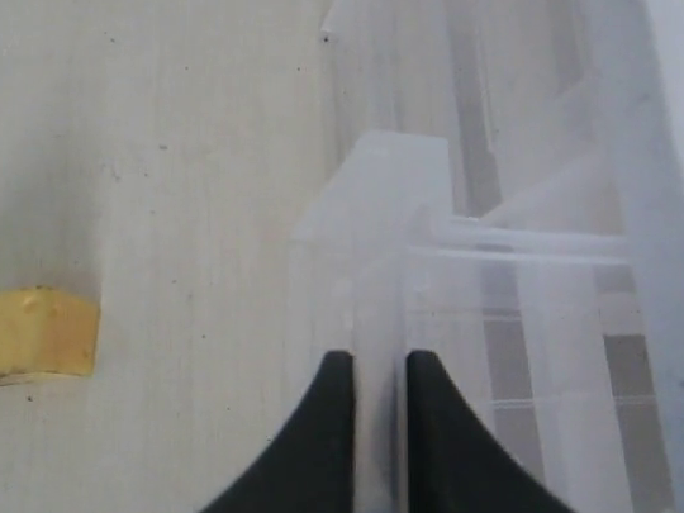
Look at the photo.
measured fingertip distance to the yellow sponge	18.7cm
